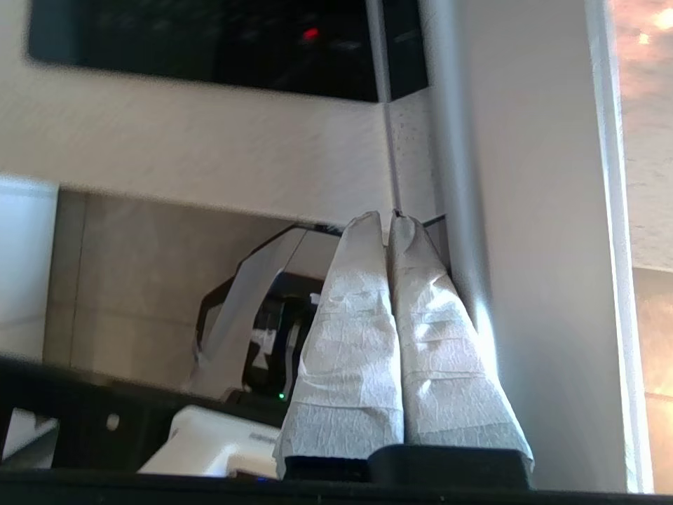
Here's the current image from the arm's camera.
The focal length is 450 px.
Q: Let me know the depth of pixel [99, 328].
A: 1.260 m or so.
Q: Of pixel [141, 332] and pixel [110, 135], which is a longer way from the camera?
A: Pixel [141, 332] is the farther one.
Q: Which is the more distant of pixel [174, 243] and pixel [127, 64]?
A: Pixel [174, 243] sits farther back.
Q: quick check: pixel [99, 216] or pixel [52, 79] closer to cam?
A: Closer: pixel [52, 79]
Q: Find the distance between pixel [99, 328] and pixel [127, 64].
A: Close to 1.082 m.
